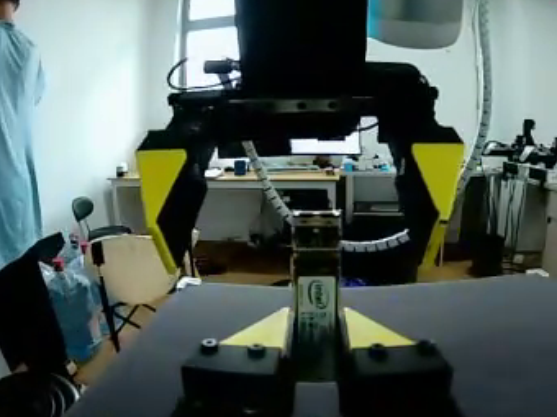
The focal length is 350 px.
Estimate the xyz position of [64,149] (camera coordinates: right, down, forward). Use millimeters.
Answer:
(-1542, -384, 2100)

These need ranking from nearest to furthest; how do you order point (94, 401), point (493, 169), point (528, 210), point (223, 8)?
point (94, 401), point (528, 210), point (493, 169), point (223, 8)

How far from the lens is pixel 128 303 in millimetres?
1326

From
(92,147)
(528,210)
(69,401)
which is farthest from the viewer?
(92,147)

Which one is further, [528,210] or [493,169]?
[493,169]

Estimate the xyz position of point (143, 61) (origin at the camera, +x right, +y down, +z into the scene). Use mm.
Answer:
(-1339, -1383, 2931)

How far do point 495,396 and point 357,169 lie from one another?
2.27 metres

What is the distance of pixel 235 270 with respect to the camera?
266.8cm

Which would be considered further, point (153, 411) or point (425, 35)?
point (153, 411)

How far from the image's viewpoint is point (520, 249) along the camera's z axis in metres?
2.02

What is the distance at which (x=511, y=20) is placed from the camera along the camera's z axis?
216.7 cm

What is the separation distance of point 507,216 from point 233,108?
8.523ft

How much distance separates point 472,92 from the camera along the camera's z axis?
2532 mm

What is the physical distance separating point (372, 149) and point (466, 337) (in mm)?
2527

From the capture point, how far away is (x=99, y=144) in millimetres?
2476

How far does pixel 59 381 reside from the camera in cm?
59.6

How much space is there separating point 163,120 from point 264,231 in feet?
4.83

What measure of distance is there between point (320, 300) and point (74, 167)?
8.593 ft

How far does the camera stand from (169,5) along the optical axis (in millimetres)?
2894

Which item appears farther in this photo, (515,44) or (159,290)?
(515,44)

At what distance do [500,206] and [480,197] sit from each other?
21.4 cm

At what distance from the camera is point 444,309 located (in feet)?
1.53

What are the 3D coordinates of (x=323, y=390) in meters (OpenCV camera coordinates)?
(0.043, 0.196, 0.332)
